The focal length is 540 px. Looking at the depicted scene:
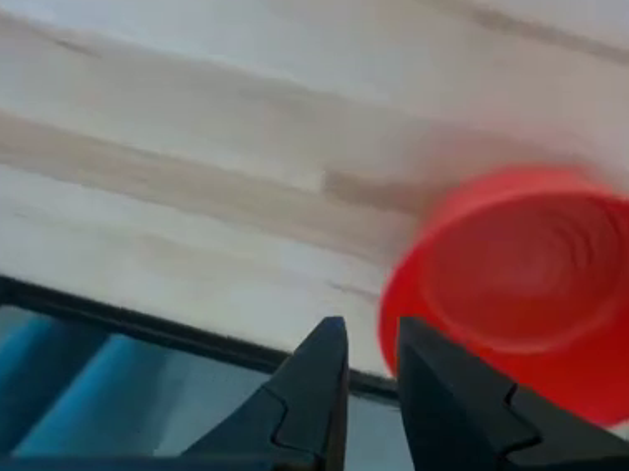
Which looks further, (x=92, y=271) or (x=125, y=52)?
(x=92, y=271)

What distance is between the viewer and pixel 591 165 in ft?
0.662

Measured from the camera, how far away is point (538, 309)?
235 mm

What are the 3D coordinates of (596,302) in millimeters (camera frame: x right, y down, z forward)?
(122, 29, 228)

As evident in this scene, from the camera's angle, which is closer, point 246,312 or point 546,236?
point 546,236

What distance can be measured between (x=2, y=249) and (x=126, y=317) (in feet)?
0.245

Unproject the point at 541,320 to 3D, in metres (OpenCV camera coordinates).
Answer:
(0.102, 0.038, 0.238)

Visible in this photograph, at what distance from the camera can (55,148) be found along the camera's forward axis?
0.250 m

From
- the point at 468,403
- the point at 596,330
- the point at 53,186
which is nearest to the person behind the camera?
the point at 468,403

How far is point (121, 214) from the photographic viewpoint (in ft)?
0.861

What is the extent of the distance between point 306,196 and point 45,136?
0.121 metres

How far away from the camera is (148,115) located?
231 mm

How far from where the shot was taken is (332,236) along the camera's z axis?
24.4 cm

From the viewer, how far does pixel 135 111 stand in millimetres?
232

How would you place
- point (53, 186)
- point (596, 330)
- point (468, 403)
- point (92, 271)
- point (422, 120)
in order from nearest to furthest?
point (468, 403) → point (422, 120) → point (596, 330) → point (53, 186) → point (92, 271)

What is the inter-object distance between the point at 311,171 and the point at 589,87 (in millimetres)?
109

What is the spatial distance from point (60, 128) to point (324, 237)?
0.415 feet

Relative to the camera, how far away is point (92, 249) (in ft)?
0.916

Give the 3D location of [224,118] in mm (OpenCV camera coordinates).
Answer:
(-36, -48, 225)

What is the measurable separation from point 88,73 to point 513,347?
0.723 ft

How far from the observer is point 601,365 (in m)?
0.224

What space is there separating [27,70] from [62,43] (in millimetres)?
23

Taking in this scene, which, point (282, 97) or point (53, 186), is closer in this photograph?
point (282, 97)
